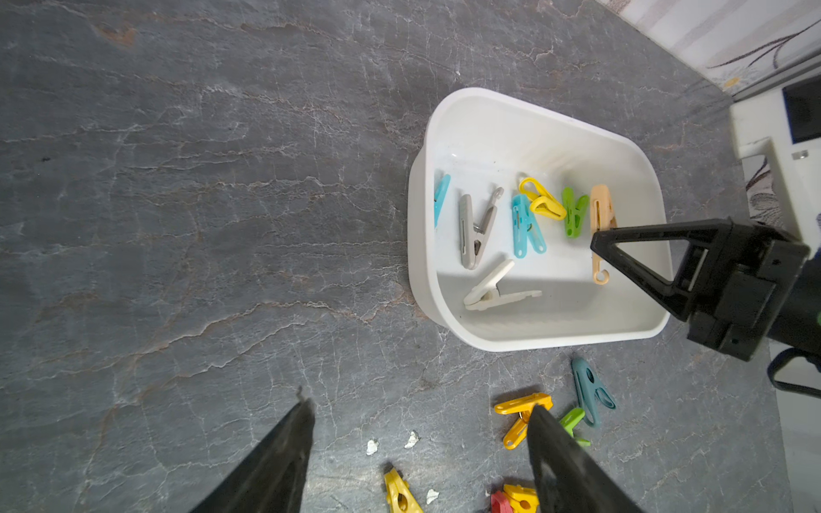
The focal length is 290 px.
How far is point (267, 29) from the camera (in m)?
0.208
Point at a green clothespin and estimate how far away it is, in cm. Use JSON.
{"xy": [577, 209], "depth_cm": 30.5}
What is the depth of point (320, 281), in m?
0.199
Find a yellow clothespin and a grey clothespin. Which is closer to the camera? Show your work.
Yellow clothespin: pixel (545, 205), depth ≈ 26.7 cm
Grey clothespin: pixel (474, 234), depth ≈ 23.7 cm
Comparison: 23.7 < 26.7
Closer: grey clothespin
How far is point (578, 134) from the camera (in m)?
0.240
